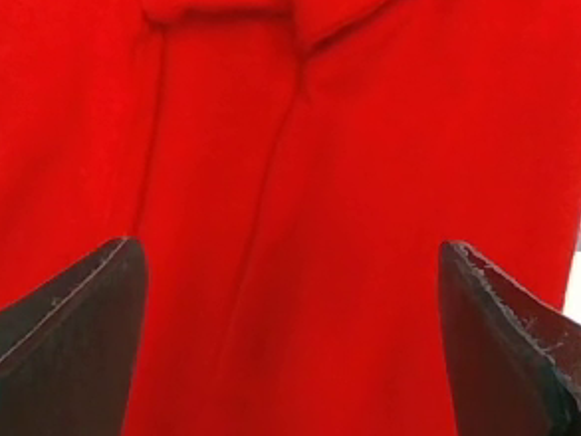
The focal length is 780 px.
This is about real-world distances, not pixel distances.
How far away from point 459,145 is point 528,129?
0.022m

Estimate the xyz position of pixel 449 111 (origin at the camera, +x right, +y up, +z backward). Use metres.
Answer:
(0.047, 0.032, -0.227)

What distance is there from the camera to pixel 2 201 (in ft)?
0.725

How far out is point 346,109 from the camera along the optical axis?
0.226 metres

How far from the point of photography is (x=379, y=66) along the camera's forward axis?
0.739 ft

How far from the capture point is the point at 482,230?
23.0cm

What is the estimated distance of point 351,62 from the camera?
22.5 cm

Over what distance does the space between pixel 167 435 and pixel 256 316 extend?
41 mm

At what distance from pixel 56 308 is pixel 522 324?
0.062 meters

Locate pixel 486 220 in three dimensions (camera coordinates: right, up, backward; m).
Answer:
(0.059, -0.001, -0.229)

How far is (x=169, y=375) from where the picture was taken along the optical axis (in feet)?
0.741

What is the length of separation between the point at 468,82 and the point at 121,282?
135 millimetres

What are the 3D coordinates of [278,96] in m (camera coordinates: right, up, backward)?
(-0.003, 0.036, -0.227)

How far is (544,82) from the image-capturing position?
0.742 ft

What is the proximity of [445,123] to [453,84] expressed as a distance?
0.040 ft

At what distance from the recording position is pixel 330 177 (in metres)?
0.227

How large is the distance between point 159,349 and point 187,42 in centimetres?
8.8

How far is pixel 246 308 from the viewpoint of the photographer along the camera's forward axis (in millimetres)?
226
